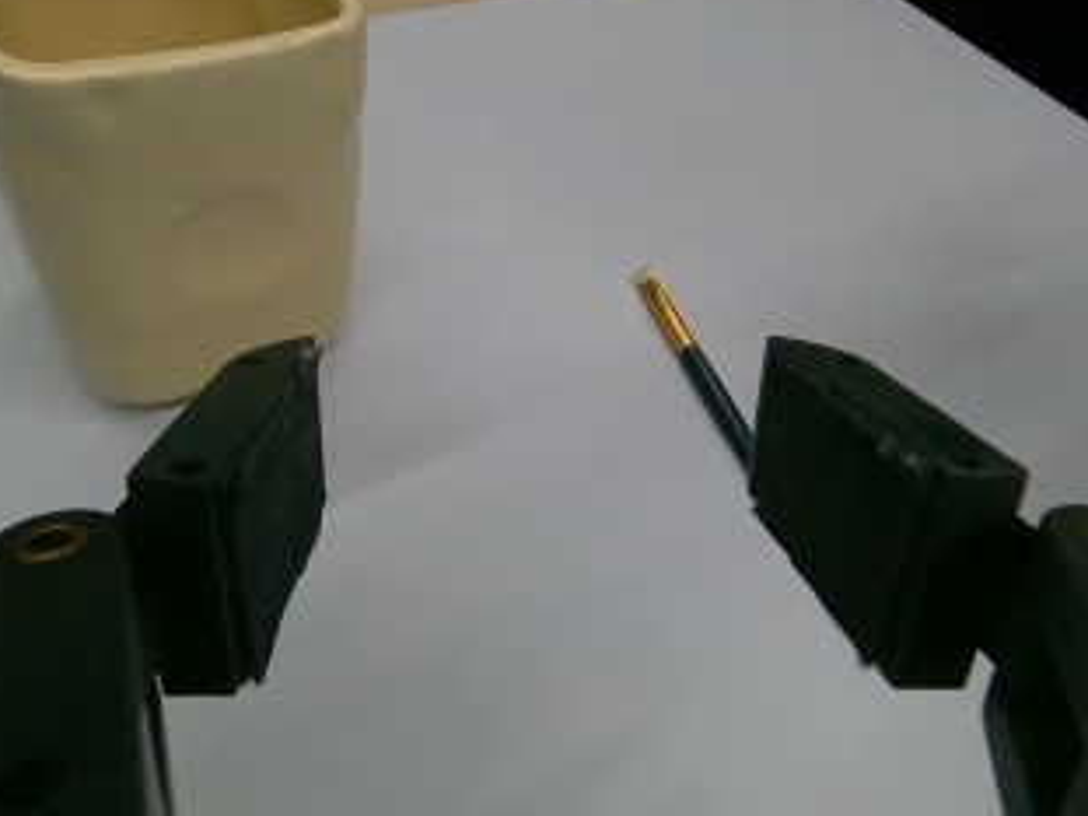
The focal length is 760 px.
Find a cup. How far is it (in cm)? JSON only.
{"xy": [166, 89], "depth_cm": 14.7}
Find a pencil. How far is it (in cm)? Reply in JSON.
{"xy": [708, 383], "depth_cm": 26.6}
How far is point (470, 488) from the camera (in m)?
0.230
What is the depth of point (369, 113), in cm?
33.4
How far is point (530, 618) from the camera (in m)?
0.208
